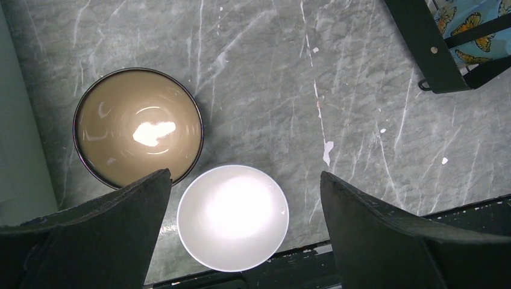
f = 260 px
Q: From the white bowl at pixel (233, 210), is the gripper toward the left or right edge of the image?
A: Right.
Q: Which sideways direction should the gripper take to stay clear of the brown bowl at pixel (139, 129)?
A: Right.
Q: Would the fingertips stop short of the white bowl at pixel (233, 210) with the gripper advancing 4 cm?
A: Yes.
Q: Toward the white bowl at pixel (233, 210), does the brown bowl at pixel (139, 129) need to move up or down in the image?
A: Down.
